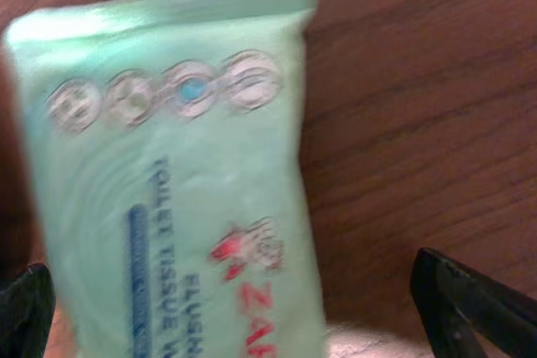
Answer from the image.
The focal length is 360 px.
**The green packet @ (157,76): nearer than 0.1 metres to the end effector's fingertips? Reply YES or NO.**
YES

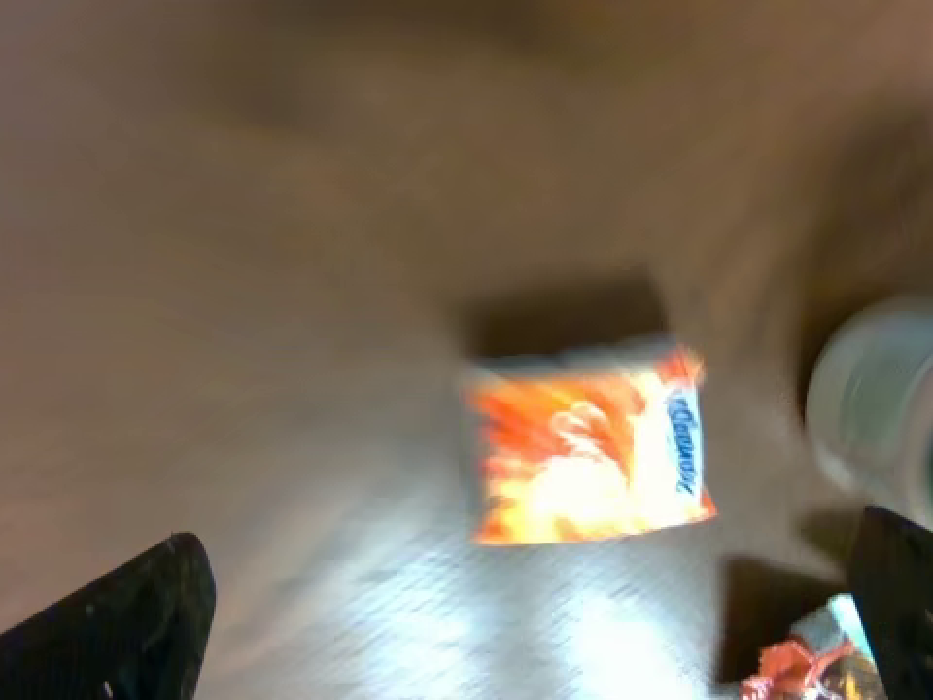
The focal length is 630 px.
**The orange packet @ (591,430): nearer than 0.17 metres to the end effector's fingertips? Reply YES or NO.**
YES

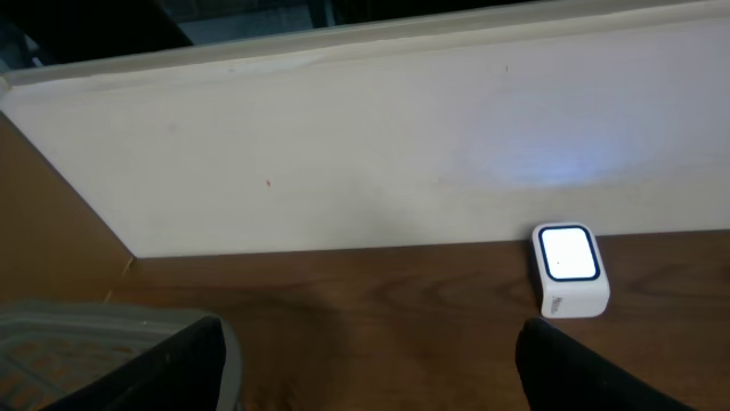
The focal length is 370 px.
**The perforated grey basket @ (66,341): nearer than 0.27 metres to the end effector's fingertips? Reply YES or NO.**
NO

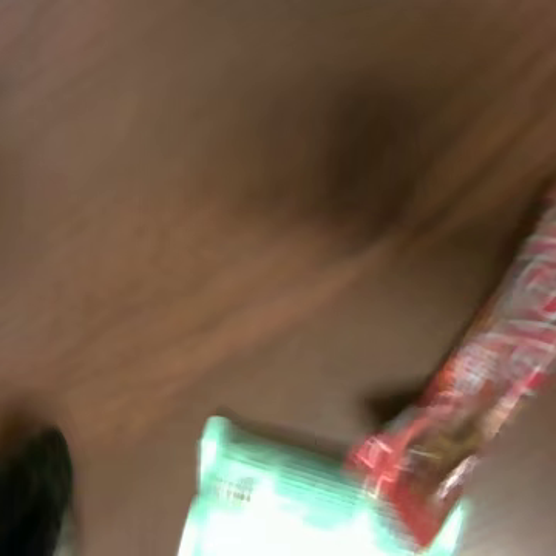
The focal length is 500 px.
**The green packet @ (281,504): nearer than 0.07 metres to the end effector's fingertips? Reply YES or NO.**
NO

